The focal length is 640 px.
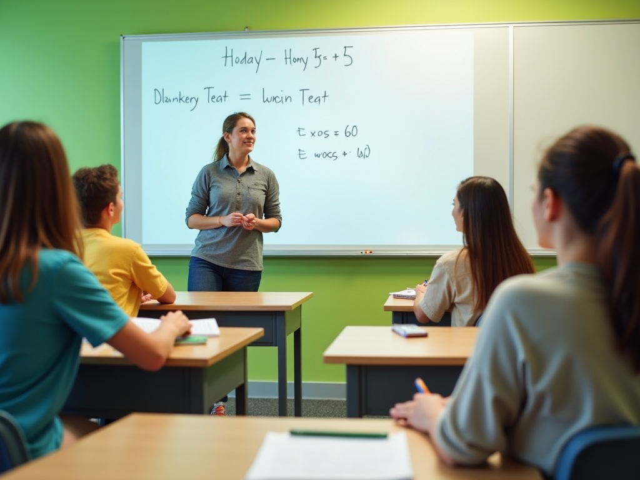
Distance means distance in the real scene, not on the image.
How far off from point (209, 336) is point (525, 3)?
3.22 metres

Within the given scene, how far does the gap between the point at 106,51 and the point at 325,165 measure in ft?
5.85

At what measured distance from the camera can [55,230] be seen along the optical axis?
1483 mm

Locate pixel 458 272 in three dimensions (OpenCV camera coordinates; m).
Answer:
(0.54, 0.13, 2.49)

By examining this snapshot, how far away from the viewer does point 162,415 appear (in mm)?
1298

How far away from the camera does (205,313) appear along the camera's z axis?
113 inches

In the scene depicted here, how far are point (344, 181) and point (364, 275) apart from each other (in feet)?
2.11

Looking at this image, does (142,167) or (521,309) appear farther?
(142,167)

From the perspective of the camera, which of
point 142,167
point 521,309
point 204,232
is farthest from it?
point 142,167

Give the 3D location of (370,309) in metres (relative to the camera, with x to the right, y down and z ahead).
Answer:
(0.34, 0.47, 4.29)

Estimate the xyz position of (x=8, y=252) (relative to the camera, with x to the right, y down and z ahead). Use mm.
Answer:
(-690, 28, 1408)

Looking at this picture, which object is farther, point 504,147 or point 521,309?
point 504,147

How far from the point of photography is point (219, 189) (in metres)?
3.68

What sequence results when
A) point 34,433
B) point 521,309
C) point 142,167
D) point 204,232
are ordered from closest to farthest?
1. point 521,309
2. point 34,433
3. point 204,232
4. point 142,167

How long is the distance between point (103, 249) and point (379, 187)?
2.22 metres

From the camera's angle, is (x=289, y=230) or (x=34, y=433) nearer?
(x=34, y=433)

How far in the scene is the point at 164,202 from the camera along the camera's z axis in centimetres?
443

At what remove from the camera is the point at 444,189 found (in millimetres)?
4156

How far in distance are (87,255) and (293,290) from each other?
6.81ft

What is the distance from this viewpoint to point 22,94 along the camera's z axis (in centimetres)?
464

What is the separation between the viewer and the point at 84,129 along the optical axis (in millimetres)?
4559

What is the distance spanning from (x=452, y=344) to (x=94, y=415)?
110 centimetres

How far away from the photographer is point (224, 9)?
4.38 m
